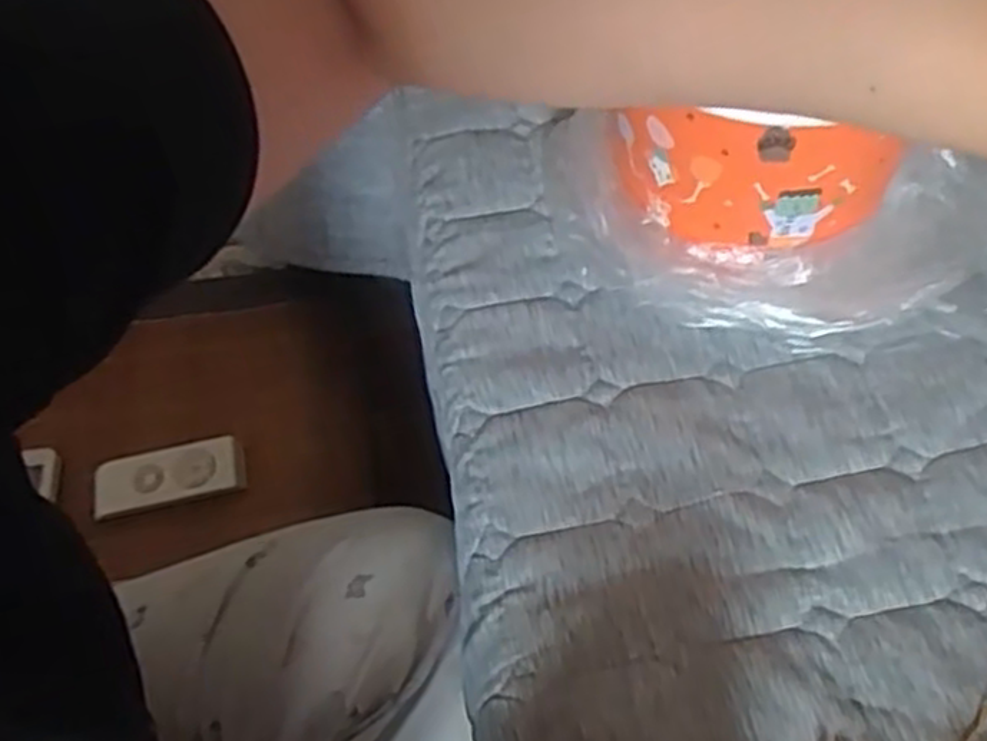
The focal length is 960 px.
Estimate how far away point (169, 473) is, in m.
0.82
